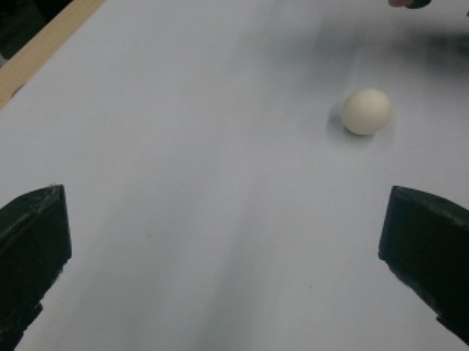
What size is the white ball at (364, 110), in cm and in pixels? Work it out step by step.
Physical span: about 3.7 cm
Edges: (350, 96), (381, 127)
Apparent span = sqrt((381 - 350)^2 + (127 - 96)^2) = 44 px
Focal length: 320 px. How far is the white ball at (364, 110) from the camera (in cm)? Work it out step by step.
Depth = focal length * physical span / apparent span = 320 * 3.7 / 44 = 26.9 cm
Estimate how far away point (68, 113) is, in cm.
36.0
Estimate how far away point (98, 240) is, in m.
0.264
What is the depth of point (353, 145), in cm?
28.5
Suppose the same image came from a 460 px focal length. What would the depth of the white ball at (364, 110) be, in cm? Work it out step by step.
Depth = focal length * physical span / apparent span = 460 * 3.7 / 44 = 38.7 cm
